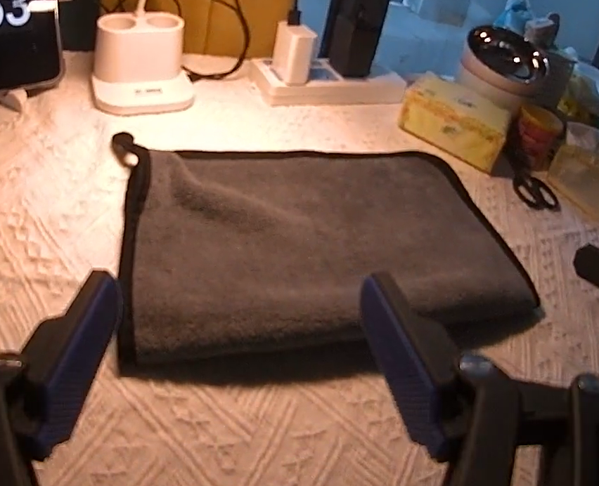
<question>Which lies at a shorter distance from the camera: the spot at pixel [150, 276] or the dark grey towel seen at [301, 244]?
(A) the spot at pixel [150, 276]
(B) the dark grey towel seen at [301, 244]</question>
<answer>(A)</answer>
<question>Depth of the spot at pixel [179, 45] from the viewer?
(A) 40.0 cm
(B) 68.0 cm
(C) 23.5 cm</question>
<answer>(A)</answer>
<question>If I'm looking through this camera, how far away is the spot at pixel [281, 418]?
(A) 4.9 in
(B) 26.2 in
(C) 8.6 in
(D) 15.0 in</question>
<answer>(C)</answer>
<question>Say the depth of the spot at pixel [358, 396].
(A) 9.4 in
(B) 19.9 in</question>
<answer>(A)</answer>
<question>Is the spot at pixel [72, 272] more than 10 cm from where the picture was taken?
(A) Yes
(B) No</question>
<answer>(A)</answer>
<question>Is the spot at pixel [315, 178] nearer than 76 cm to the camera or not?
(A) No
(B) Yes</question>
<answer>(B)</answer>
